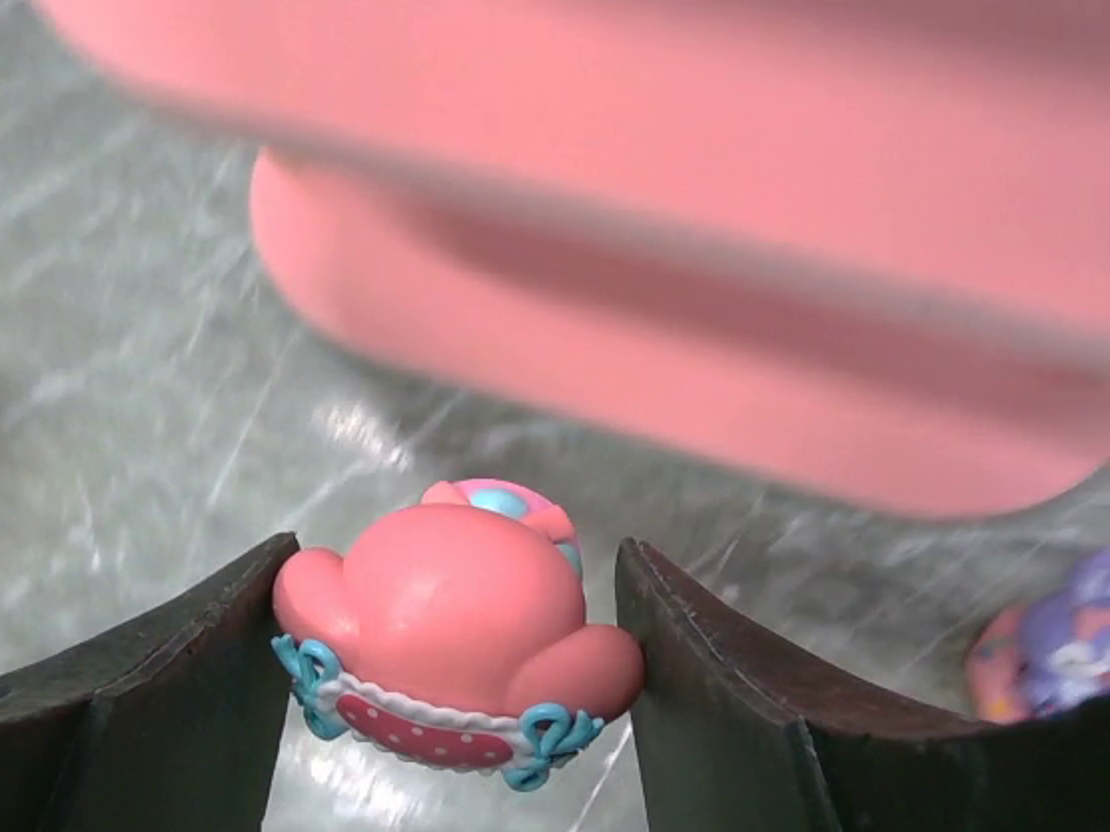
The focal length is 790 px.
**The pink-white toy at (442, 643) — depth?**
Approximately 11.2 centimeters

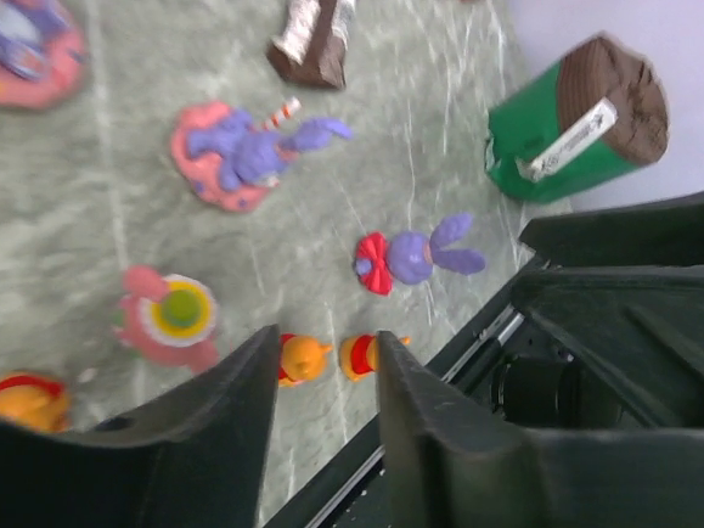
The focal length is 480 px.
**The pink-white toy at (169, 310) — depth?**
Approximately 20.5 centimeters

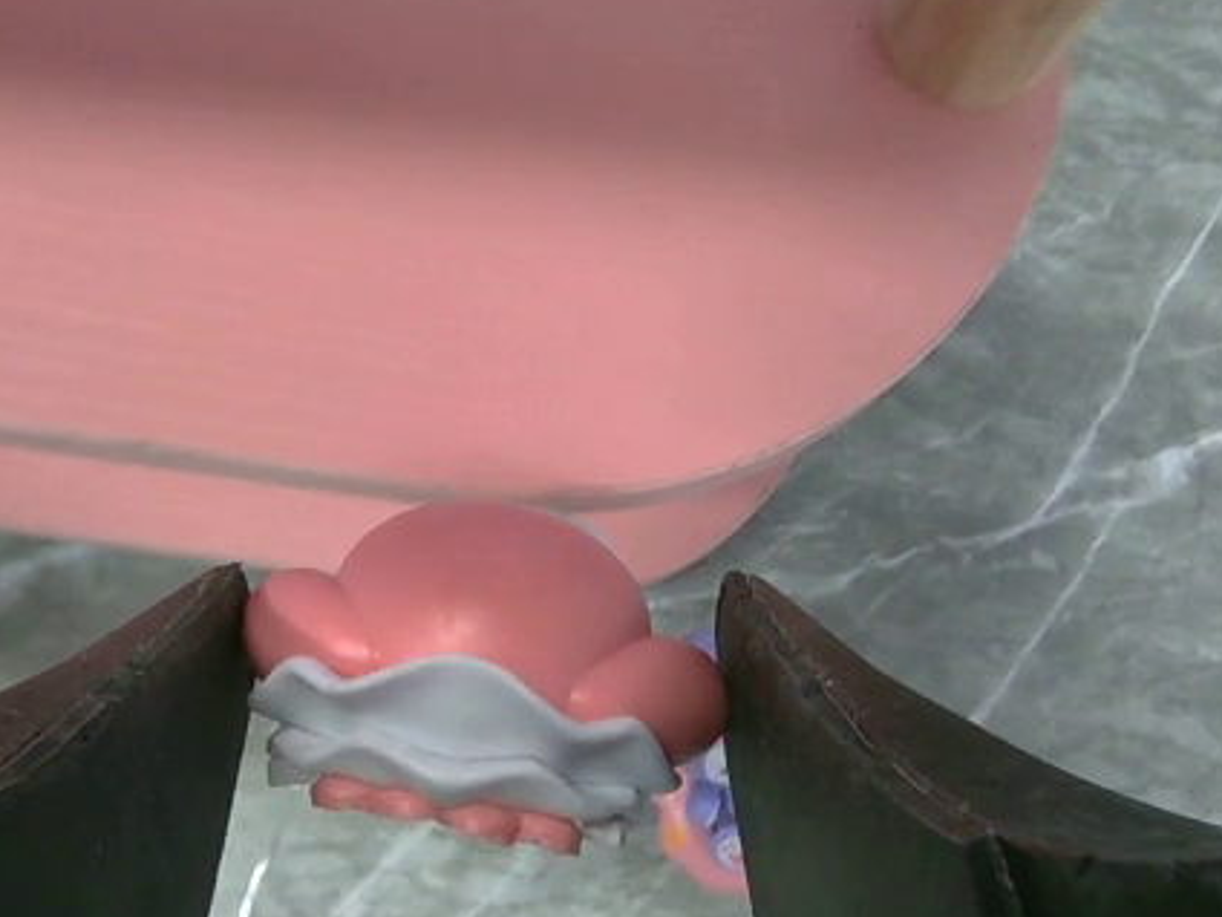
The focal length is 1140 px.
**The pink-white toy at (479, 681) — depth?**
Approximately 12.1 centimeters

